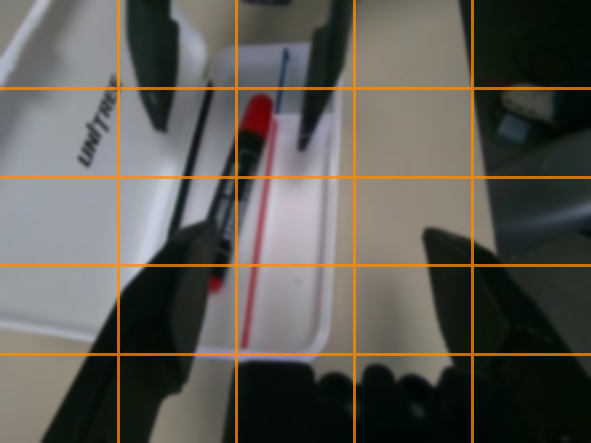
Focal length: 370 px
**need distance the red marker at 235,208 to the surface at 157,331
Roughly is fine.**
5 inches.

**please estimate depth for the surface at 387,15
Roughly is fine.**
11 inches.

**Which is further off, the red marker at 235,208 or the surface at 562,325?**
The surface at 562,325.

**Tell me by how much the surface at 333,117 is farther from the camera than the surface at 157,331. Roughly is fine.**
6 inches.

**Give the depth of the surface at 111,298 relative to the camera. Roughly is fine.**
7 inches.

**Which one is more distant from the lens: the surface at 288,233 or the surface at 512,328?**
The surface at 288,233.

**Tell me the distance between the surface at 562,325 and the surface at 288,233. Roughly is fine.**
37 inches.

